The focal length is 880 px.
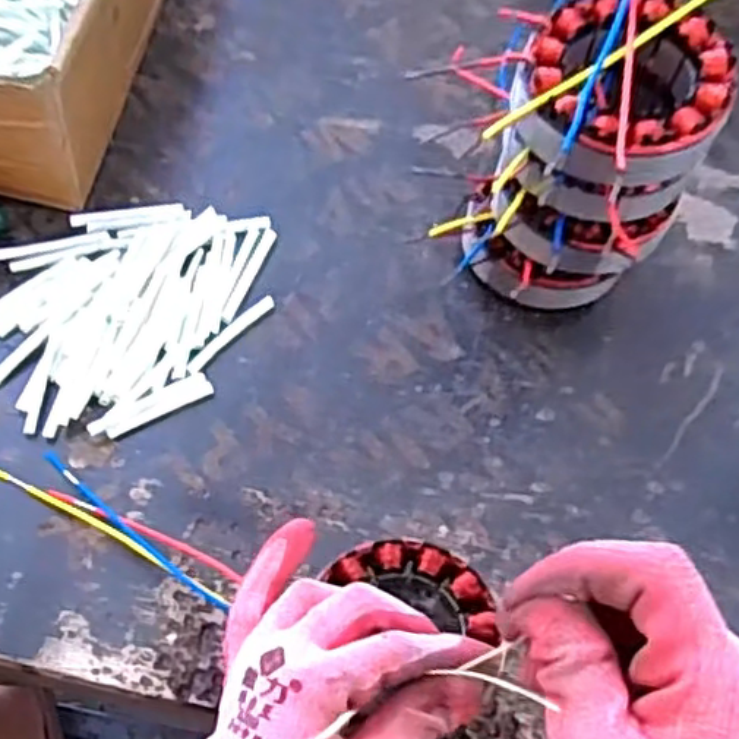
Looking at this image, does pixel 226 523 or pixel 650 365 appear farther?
pixel 650 365

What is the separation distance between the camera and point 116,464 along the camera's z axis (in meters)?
0.433

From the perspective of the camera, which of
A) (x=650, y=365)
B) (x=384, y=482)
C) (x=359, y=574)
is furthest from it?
(x=650, y=365)

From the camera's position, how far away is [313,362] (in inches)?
18.76

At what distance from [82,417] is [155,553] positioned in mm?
85

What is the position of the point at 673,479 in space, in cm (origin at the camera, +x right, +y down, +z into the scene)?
(14.8, 5.9, 46.6)

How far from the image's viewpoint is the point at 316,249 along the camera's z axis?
0.513 m

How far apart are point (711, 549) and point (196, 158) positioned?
35.3 cm

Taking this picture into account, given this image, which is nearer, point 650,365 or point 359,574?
point 359,574

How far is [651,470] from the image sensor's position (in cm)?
46.8

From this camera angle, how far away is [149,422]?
44.7 cm

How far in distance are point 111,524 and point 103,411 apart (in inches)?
2.49

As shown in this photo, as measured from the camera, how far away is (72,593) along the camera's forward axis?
1.292 feet

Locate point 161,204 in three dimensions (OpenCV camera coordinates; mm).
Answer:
(-122, -91, 520)

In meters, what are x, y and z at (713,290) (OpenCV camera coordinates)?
(0.180, -0.035, 0.532)

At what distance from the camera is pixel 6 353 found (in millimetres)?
457

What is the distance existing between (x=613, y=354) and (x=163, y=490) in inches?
9.78

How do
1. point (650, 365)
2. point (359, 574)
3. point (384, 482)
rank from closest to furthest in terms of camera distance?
1. point (359, 574)
2. point (384, 482)
3. point (650, 365)

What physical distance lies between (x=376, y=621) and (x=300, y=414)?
146mm

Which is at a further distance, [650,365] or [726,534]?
[650,365]

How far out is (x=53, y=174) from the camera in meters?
0.487

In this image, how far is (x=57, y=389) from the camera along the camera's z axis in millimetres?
445

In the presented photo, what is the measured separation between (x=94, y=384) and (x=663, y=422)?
29.4 cm
